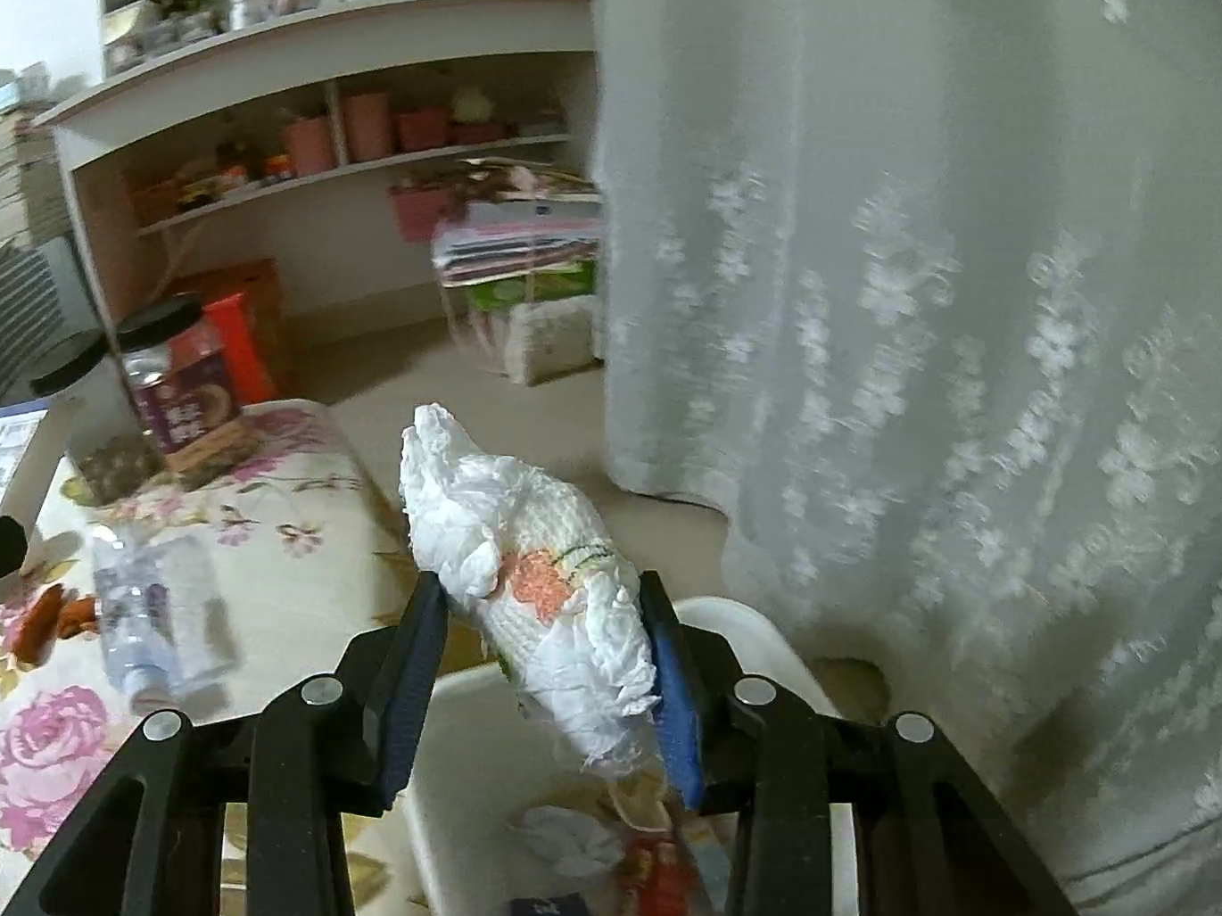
Compared with the white bin near 485,761, the white tissue wad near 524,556 is, in distance from the camera, closer.
The white tissue wad is the target; the vertical direction the white bin near 485,761 needs to travel in the image is up.
